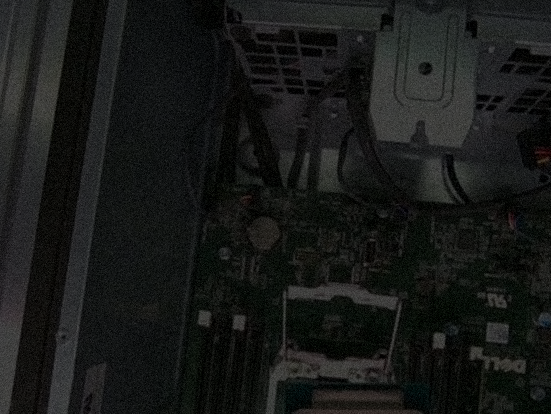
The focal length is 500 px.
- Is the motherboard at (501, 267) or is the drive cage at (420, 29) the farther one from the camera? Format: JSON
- {"answer": "motherboard"}
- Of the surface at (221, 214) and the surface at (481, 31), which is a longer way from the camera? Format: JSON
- {"answer": "surface at (221, 214)"}
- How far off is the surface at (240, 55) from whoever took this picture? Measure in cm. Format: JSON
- {"answer_cm": 28.1}
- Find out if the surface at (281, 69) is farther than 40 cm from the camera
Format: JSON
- {"answer": false}
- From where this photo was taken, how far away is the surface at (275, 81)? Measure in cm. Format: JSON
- {"answer_cm": 31.2}
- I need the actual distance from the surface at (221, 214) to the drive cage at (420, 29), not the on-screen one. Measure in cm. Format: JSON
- {"answer_cm": 15.1}
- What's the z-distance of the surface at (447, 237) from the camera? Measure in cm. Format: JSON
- {"answer_cm": 29.3}
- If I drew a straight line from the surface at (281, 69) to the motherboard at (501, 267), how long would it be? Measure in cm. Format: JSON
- {"answer_cm": 17.5}
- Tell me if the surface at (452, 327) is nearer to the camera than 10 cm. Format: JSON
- {"answer": false}
